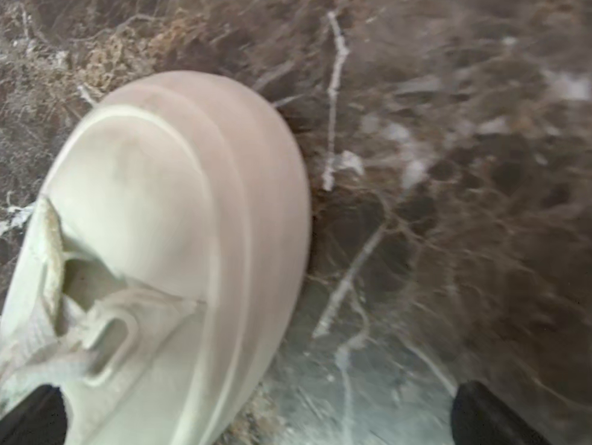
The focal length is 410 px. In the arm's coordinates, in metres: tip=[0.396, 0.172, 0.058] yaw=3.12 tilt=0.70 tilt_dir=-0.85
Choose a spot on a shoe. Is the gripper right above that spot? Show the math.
Shoe: pixel (169, 232)
Going straight down, the gripper lands at: (323, 340)
Offset right in the picture ≈ -0.026 m
Offset up in the picture ≈ 0.037 m
Picture right, in the arm's axes = (cos(yaw), sin(yaw)) = (cos(3.12), sin(3.12)) = (-1.000, 0.022)
Picture up, in the arm's axes = (-sin(yaw), cos(yaw)) = (-0.022, -1.000)
Move = offset right * picture right + offset up * picture up = -0.026 * (-1.000, 0.022) + 0.037 * (-0.022, -1.000) = (0.025, -0.038) m
New position = tip + move = (0.396, 0.172) + (0.025, -0.038) = (0.421, 0.134) m
Length of the move = sqrt(0.025^2 + (-0.038)^2) = 0.045 m
Lined up (within 0.02 m)? 0.045 >= 0.02, so no
